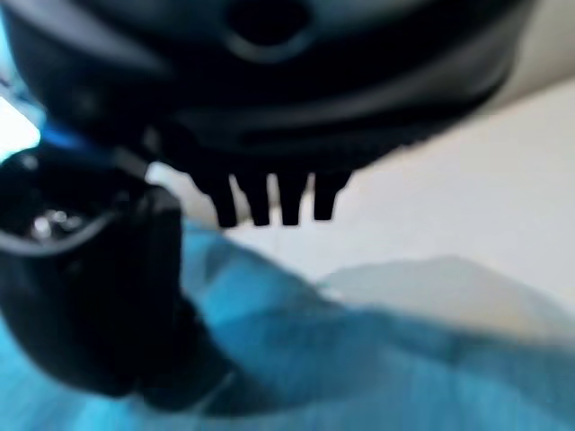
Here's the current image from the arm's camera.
If I drew a straight line from the spot at (43, 86) to the spot at (227, 338), how long would it be, in centimeters? Answer in a sentence.
Answer:
The 3D distance between the spot at (43, 86) and the spot at (227, 338) comes to 9 centimeters.
How far would I have to move to get from the spot at (278, 348) to the spot at (499, 361) in a straight line, in centimeters? Answer in a sentence.
Answer:
In the real scene, the spot at (278, 348) and the spot at (499, 361) are separated by 8 centimeters, point to point.
How far back from the lens is the spot at (319, 405), in centimeters? Answer in a sentence.
Answer:
The camera sees the spot at (319, 405) at a depth of 8 centimeters.
is the spot at (43, 86) nearer to camera compared to the spot at (278, 348)
(Y/N)
Answer:
Y
Which one is less deep in the scene, the spot at (474, 384) or the spot at (227, 338)? Answer in a sentence.
Answer:
Measured from the camera, the closer of the spot at (474, 384) and the spot at (227, 338) is the spot at (474, 384).
